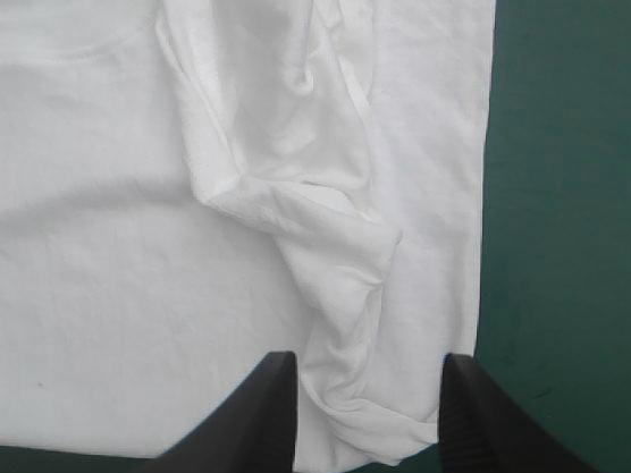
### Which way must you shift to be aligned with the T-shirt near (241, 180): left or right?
left

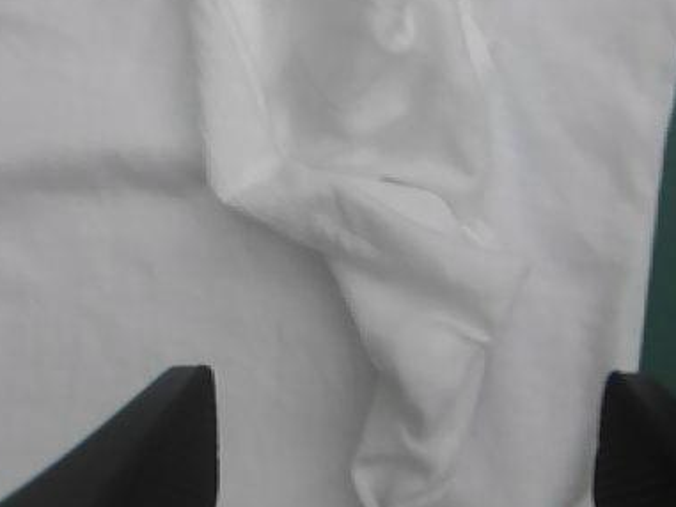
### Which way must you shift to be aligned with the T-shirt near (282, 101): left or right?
left

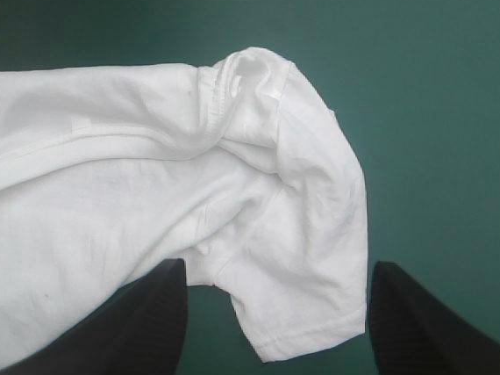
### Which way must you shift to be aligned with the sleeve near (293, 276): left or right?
right

